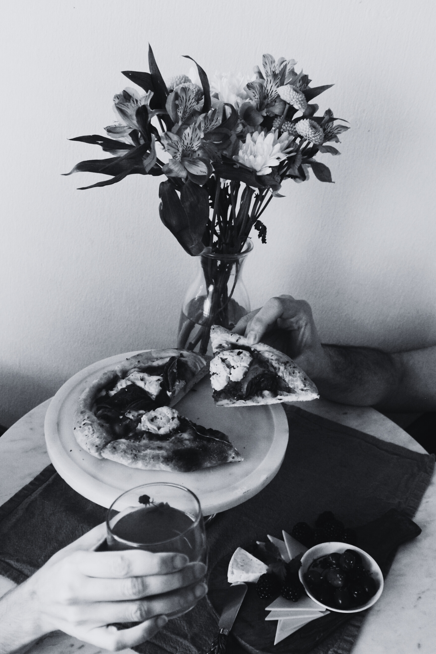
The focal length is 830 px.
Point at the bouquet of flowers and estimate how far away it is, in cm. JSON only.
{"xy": [216, 157], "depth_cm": 98.0}
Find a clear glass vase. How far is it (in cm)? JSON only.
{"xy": [214, 299], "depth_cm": 114.0}
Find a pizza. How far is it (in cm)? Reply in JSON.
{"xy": [149, 414], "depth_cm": 101.9}
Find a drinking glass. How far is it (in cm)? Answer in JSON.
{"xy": [158, 522], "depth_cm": 75.2}
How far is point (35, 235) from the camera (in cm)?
132.2
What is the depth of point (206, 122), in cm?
94.4
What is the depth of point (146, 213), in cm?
132.2
